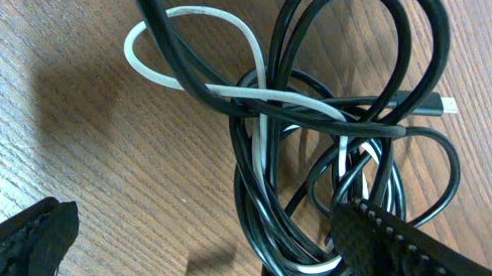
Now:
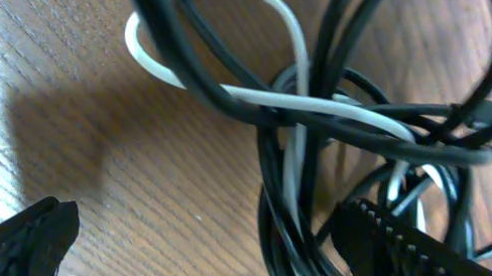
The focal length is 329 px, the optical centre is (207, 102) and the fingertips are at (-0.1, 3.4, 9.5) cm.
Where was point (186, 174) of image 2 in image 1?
[171, 164]
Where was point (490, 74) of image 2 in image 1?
[397, 73]
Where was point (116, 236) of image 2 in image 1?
[115, 217]
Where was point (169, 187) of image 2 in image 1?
[158, 175]
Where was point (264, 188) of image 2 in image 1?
[238, 166]
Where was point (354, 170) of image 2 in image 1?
[312, 155]
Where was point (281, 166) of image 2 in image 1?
[250, 150]
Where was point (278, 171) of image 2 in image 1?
[248, 154]
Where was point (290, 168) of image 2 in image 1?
[257, 150]
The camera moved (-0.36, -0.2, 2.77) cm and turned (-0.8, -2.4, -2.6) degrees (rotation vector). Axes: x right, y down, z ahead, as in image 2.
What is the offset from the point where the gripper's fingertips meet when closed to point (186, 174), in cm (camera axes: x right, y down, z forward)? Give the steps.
In image 1: (171, 164)
Lens distortion: small, but the shift is too small to rely on once the turn is undone
Estimated depth ≈ 12.5 cm
Right of the camera = (x - centre x) * depth / focal length = (186 - 207) * 12.5 / 329 = -0.8 cm
Down from the camera = (y - centre y) * depth / focal length = (174 - 102) * 12.5 / 329 = 2.7 cm
Offset = (right, down, depth) - fingertips = (-0.8, 2.7, 12.5) - (-0.1, 3.4, 9.5) = (-0.7, -0.7, 3.0) cm
Is that point where the fingertips would close? no
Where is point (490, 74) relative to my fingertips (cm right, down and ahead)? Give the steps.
In image 1: (397, 73)
Lens distortion: small
Corrected for the turn = (397, 73) rotated by (0.8, 2.4, 2.6) degrees = (417, 77)
Shift in x = 417 - 490 = -73 px
Pixels from centre = 417 - 207 = 210 px
Depth = (focal length * move right - pixels from centre * move ahead) / shift = (329 * (-0.36) - 210 * 2.77) / (-73) = (-118.44 - 581.7) / (-73) = -700.14 / (-73) = 9.6 cm
Right of the camera ≈ 8.4 cm
Down from the camera ≈ -0.8 cm
Offset = (right, down, depth) - fingertips = (8.4, -0.8, 9.6) - (-0.1, 3.4, 9.5) = (8.5, -4.2, 0.1) cm
Is that point where the fingertips would close? no
